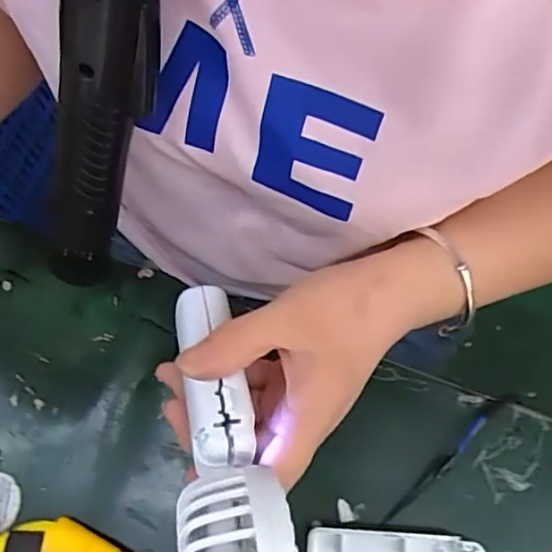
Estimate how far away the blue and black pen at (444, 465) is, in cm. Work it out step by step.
Edge pixels: (508, 394), (380, 524)
Physical span parallel to the image plane: about 10.6 cm
Span in the image = sqrt((508 - 380)^2 + (524 - 394)^2) = 182 px
Focal length: about 600 px
Depth = focal length * physical span / span in the image = 600 * 10.6 / 182 = 34.9 cm
